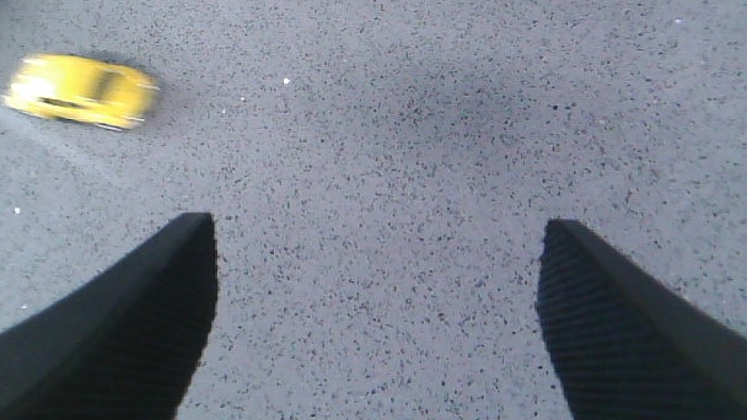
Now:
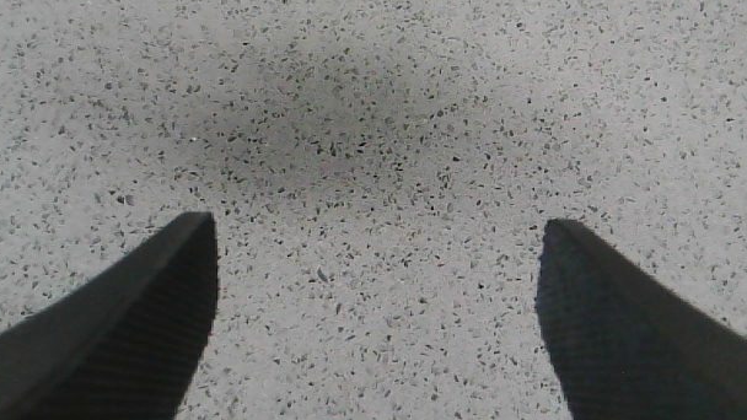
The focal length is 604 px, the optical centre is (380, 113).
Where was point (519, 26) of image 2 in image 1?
[439, 317]
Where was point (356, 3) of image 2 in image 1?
[320, 295]
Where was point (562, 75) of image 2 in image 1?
[470, 362]
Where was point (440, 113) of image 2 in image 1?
[373, 392]
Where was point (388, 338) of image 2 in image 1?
out of view
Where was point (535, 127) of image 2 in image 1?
[445, 408]
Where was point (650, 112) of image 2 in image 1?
[540, 399]
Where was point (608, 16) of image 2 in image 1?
[511, 310]
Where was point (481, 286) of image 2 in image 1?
out of view
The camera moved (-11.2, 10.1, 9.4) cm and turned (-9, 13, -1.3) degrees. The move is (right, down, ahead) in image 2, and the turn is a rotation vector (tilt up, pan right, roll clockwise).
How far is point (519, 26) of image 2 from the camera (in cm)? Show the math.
Same point in image 1: (439, 317)
Lens distortion: small
With the camera's turn undone = (439, 317) rotated by (9, -13, 1.3) degrees = (298, 216)
Disparity in x = 298 - 519 = -221 px
Pixels from centre = 298 - 380 = -82 px
Depth = (focal length * move right - pixels from centre * move ahead) / disparity = (604 * (-11.2) - (-82) * 9.4) / (-221) = (-6764.8 - (-770.8)) / (-221) = -5994 / (-221) = 27.1 cm
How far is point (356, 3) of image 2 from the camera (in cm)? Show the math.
Same point in image 1: (320, 295)
Lens distortion: small
With the camera's turn undone = (320, 295) rotated by (9, -13, 1.3) degrees = (177, 198)
Disparity in y = 198 - 3 = 195 px
Pixels from centre = 198 - 113 = 85 px
Depth = (focal length * move down - pixels from centre * move ahead) / disparity = (604 * 10.1 - 85 * 9.4) / 195 = (6100.4 - 799) / 195 = 5301.4 / 195 = 27.2 cm
